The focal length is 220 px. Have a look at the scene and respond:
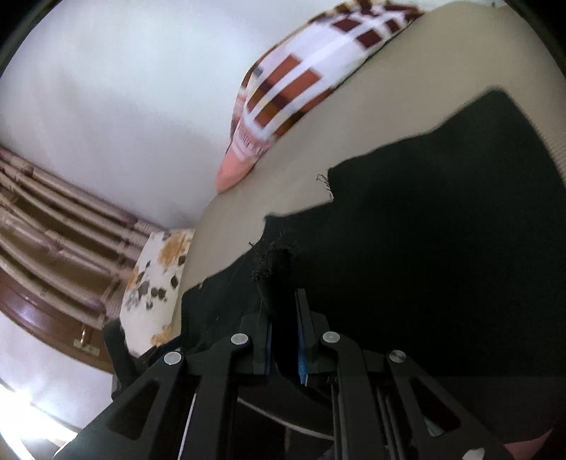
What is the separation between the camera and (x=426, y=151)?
0.153 metres

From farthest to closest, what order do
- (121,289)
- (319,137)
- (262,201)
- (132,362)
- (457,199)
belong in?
(121,289)
(262,201)
(319,137)
(132,362)
(457,199)

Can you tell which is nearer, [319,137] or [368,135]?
[368,135]

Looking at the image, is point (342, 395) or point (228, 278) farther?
point (228, 278)

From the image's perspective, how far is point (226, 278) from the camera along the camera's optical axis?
1.150 feet

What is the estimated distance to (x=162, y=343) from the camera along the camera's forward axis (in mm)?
694

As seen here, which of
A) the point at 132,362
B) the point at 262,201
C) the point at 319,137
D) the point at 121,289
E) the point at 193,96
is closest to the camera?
the point at 132,362

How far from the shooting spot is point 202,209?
3.636ft

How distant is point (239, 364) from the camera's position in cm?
6.9

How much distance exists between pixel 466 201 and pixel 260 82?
48.9cm

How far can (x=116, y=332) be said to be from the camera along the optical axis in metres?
0.197

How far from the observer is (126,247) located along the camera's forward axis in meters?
1.045

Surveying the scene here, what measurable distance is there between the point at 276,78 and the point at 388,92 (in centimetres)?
25.2

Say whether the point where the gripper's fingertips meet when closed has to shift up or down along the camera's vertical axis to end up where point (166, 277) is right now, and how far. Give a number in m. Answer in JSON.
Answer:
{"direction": "down", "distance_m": 0.119}

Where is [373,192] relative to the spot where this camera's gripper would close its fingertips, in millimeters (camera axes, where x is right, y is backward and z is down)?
(82, -56, -81)

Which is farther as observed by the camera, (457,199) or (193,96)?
(193,96)

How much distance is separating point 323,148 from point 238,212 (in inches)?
10.84

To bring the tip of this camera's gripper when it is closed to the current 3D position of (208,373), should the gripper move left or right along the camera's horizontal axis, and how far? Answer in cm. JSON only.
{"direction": "left", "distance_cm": 2.5}

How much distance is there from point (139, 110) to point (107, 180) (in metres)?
0.579

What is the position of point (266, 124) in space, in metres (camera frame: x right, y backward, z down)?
(-0.036, -0.425, -0.253)

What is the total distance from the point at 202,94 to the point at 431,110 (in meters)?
0.662

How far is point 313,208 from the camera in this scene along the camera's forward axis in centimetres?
25.6

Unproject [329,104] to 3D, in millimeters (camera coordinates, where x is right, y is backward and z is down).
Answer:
(89, -344, -255)

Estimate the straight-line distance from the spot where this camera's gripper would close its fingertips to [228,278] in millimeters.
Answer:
236

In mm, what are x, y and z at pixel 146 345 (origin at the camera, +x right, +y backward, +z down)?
(-563, -697, 433)

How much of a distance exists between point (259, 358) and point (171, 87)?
79.1cm

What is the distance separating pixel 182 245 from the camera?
88.2 cm
